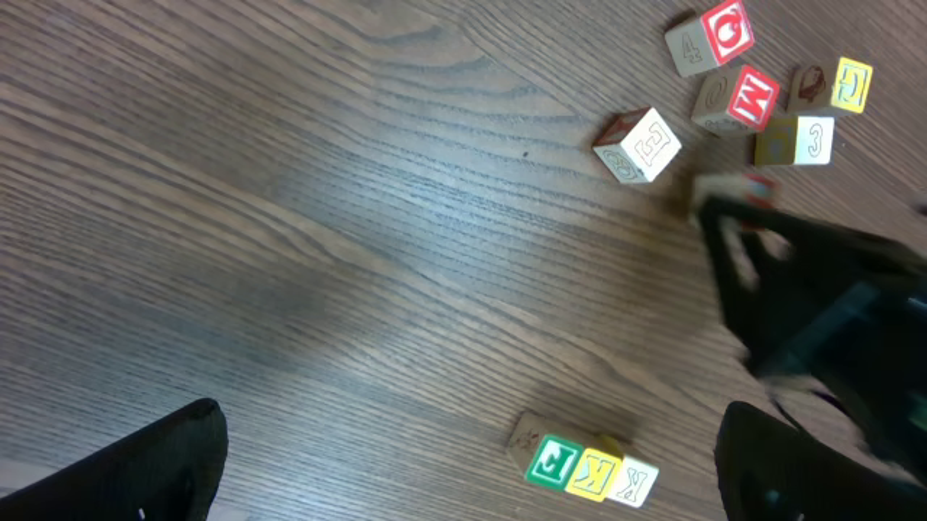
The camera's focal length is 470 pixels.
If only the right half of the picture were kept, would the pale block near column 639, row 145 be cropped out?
no
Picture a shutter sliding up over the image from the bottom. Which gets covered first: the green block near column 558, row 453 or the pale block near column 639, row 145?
the green block
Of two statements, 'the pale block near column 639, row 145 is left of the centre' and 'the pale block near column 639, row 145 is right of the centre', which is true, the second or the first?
the second
